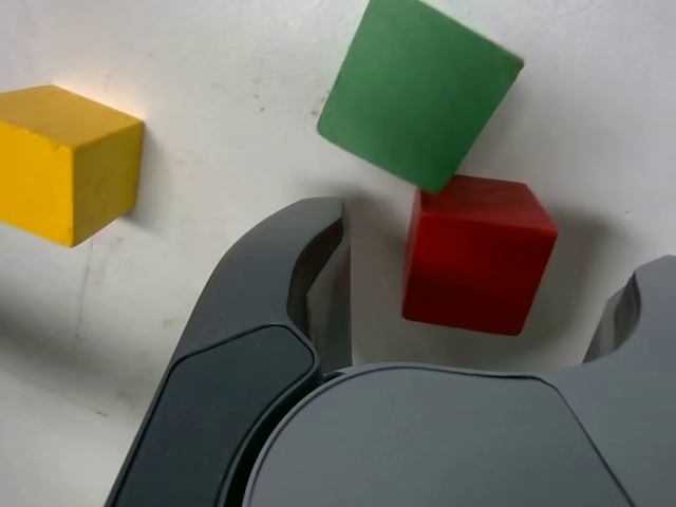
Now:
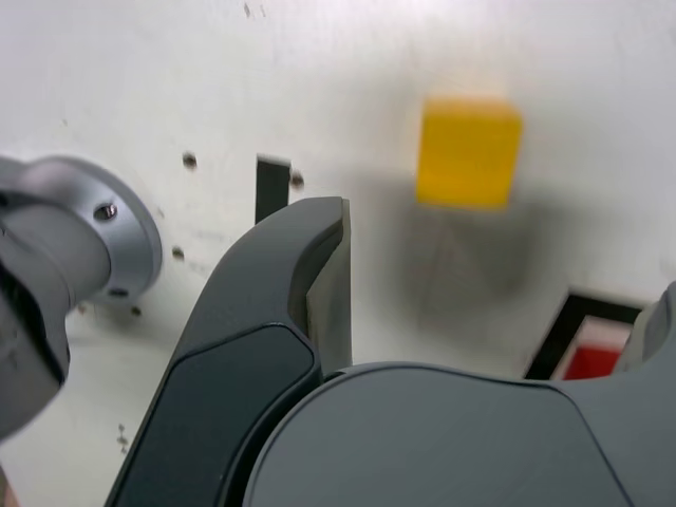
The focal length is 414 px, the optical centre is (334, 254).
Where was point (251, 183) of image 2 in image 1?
out of view
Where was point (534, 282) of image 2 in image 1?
hidden
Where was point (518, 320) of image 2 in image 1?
hidden
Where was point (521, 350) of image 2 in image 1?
hidden
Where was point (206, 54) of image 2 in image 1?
out of view
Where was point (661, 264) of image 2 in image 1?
hidden
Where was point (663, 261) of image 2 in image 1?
hidden
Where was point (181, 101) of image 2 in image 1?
out of view
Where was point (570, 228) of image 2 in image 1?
hidden
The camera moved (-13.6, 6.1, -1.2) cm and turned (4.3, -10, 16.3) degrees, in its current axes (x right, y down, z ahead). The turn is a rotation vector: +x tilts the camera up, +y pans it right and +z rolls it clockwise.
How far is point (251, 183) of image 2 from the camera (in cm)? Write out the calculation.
In image 1: out of view, so can't triangulate
Depth by eye: about 24.0 cm
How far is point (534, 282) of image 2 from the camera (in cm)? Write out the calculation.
In image 1: hidden, so can't triangulate
Depth by eye: about 24.0 cm
